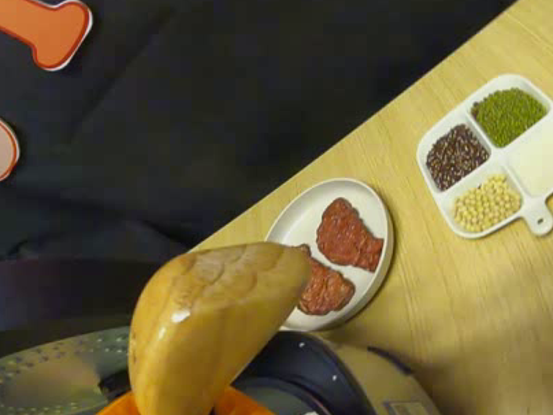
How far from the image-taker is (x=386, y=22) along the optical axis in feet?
1.654

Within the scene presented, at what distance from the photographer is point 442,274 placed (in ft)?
1.357

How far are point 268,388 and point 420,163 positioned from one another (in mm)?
333

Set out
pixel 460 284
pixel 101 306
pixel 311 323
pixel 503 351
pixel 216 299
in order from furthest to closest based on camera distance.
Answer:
1. pixel 311 323
2. pixel 460 284
3. pixel 503 351
4. pixel 101 306
5. pixel 216 299

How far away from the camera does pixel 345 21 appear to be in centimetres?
50.1

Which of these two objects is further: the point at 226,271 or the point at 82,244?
the point at 82,244

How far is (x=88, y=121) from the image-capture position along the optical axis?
0.555 metres

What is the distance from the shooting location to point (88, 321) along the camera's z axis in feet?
0.451

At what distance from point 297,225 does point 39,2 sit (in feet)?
1.542

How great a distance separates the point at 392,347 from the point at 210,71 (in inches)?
16.94

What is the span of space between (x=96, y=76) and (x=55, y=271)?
1.497 feet

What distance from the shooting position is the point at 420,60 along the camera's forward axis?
554 mm

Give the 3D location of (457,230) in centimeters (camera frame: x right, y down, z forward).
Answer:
(18.0, 2.7, 40.6)

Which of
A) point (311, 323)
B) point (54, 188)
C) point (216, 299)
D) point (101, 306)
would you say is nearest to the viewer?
point (216, 299)

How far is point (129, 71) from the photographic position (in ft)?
1.698

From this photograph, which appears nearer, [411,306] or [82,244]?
[411,306]

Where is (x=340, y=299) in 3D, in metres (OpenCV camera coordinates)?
(0.074, 0.115, 0.479)

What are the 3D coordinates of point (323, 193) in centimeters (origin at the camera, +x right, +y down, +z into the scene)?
(6.4, -2.0, 58.6)

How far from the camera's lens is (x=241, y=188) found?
2.332 feet

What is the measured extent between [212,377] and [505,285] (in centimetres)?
34.0

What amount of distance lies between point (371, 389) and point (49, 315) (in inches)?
7.00

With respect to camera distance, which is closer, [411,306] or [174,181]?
[411,306]

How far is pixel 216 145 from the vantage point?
637 millimetres
